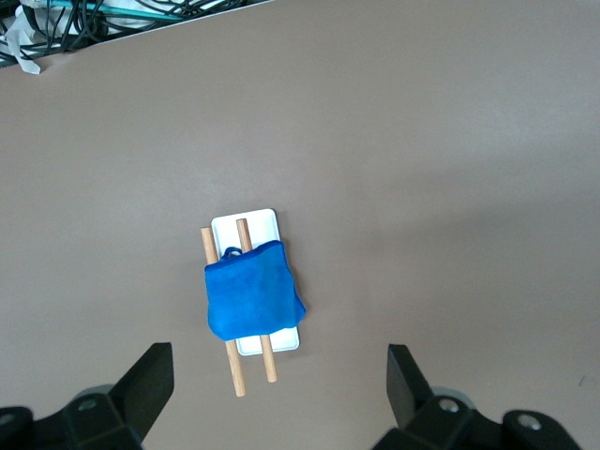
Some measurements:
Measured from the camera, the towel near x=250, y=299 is 48.4 centimeters away.
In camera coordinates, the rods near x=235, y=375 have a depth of 49.6 centimeters.
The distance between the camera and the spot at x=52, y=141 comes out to 60.8 centimeters.
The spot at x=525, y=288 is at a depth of 57.2 centimeters.
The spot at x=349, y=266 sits 59.2 centimeters from the camera.
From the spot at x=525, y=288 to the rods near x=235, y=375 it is 46.4 centimeters.
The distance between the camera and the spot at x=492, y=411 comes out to 60.2 centimeters.
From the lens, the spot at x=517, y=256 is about 56.7 centimeters away.
